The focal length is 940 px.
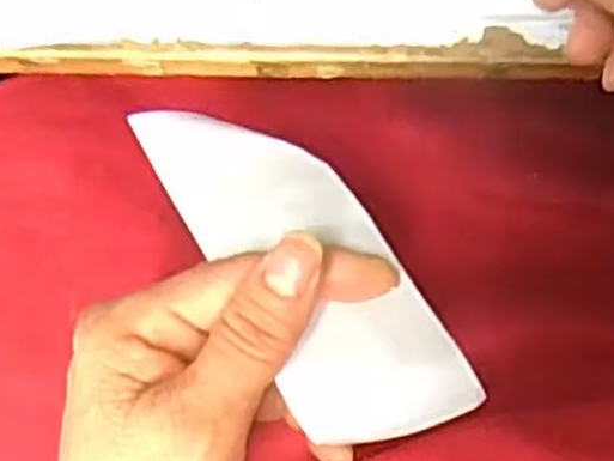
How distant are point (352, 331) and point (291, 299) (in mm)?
30

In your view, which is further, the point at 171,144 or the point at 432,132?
the point at 432,132

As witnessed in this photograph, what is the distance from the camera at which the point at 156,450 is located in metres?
0.250

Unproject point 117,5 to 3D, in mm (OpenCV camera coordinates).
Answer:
(-59, -71, 308)

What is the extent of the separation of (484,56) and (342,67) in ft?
0.157

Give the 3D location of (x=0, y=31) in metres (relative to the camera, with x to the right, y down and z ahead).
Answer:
(-0.096, -0.062, 0.311)

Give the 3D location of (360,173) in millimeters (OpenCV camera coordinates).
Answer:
(24, -26, 426)

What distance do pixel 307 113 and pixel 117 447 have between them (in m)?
0.221

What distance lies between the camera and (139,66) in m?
0.322

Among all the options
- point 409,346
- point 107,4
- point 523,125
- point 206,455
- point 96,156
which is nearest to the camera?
point 206,455

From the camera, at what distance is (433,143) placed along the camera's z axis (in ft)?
1.417

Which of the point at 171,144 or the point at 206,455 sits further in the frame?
the point at 171,144

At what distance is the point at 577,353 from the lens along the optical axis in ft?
1.134

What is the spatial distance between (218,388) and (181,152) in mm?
101

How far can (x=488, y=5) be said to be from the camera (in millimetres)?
293

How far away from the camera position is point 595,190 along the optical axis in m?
0.401

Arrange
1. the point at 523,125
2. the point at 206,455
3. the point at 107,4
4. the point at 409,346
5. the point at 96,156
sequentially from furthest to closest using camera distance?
the point at 523,125
the point at 96,156
the point at 107,4
the point at 409,346
the point at 206,455

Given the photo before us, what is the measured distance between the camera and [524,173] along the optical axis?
1.366 feet

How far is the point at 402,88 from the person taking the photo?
0.443 m

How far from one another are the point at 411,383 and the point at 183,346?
0.067 metres

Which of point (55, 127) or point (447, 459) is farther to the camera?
point (55, 127)

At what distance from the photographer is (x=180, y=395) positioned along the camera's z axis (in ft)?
0.832

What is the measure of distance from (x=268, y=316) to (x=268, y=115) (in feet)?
0.625
